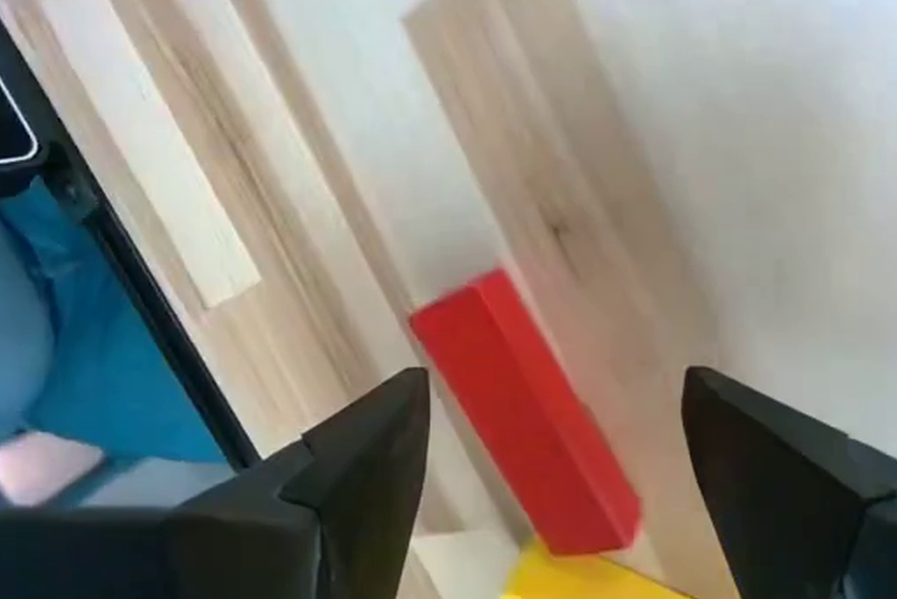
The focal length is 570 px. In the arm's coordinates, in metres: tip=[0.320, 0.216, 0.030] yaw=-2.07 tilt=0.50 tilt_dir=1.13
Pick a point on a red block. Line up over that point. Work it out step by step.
Red block: pixel (476, 327)
Going straight down, the gripper lands at: (603, 336)
Gap right in the picture ~ -0.024 m
Gap up in the picture ~ 0.003 m
Picture right, in the arm's axes = (cos(yaw), sin(yaw)) = (cos(-2.07), sin(-2.07)) = (-0.479, -0.878)
Picture up, in the arm's axes = (-sin(yaw), cos(yaw)) = (0.878, -0.479)
Move = gap right * picture right + gap up * picture up = -0.024 * (-0.479, -0.878) + 0.003 * (0.878, -0.479) = (0.014, 0.020) m
New position = tip + move = (0.320, 0.216) + (0.014, 0.020) = (0.334, 0.236) m
Length of the move = sqrt(0.014**2 + 0.020**2) = 0.024 m
Already lined up (within 0.02 m)? 0.024 >= 0.02, so no
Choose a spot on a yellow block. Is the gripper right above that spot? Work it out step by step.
Yellow block: pixel (557, 582)
Going straight down, the gripper lands at: (603, 336)
Gap right in the picture ~ -0.003 m
Gap up in the picture ~ -0.069 m
Picture right, in the arm's axes = (cos(yaw), sin(yaw)) = (cos(-2.07), sin(-2.07)) = (-0.479, -0.878)
Picture up, in the arm's axes = (-sin(yaw), cos(yaw)) = (0.878, -0.479)
Move = gap right * picture right + gap up * picture up = -0.003 * (-0.479, -0.878) + (-0.069) * (0.878, -0.479) = (-0.059, 0.036) m
New position = tip + move = (0.320, 0.216) + (-0.059, 0.036) = (0.261, 0.252) m
Length of the move = sqrt((-0.059)**2 + 0.036**2) = 0.069 m
Lined up (within 0.02 m)? 0.069 >= 0.02, so no
